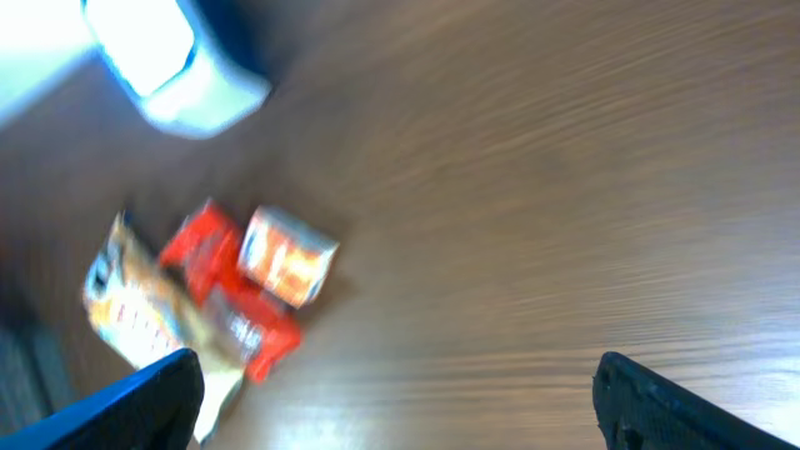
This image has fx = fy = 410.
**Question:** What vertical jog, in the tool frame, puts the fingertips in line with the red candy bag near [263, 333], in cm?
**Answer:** Go 15.0 cm down.

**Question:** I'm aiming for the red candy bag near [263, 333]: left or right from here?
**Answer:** Left, I think.

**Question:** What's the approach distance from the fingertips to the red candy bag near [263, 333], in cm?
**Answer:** Roughly 19.4 cm.

